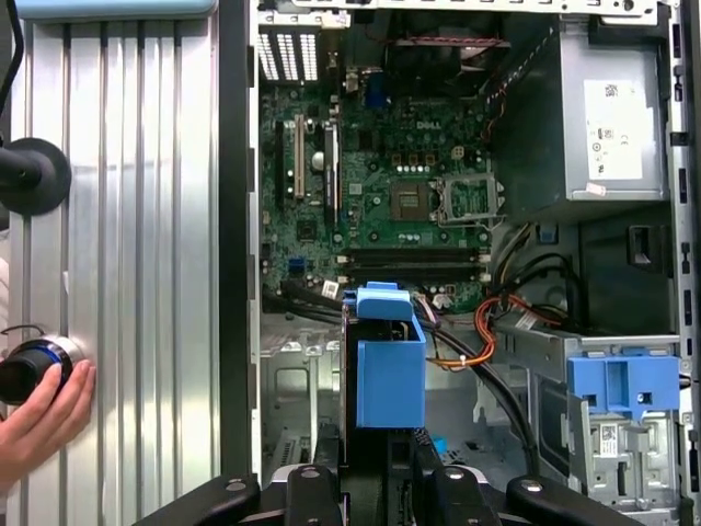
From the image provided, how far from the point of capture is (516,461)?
1.344 feet

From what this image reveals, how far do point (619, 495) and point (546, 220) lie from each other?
24.9 centimetres

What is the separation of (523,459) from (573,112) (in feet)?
0.995

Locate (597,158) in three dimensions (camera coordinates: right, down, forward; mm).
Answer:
(190, -84, 331)

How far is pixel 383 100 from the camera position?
18.09 inches

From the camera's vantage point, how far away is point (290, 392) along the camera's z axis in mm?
465

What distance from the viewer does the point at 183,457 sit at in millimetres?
461

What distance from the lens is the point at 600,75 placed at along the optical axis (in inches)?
13.14

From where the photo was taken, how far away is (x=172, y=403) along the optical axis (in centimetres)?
46.3

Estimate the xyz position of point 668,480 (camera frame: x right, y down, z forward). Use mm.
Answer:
(238, 159, 321)

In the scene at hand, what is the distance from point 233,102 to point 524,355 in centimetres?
32.0

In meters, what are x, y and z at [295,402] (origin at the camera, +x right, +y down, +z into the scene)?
(-0.060, 0.145, 0.465)

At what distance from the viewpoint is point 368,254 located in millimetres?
454

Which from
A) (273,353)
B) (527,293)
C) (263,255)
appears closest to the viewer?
(273,353)

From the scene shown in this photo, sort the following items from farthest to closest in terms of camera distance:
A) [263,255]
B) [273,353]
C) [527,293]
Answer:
[527,293] → [263,255] → [273,353]

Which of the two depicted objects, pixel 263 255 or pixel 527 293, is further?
pixel 527 293

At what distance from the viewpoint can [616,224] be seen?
417mm

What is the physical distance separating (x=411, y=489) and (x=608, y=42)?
14.41 inches

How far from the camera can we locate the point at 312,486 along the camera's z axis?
10.2cm

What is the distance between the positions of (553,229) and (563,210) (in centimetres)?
10.9

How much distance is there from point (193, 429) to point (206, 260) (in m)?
0.182

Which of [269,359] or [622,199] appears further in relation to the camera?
[269,359]
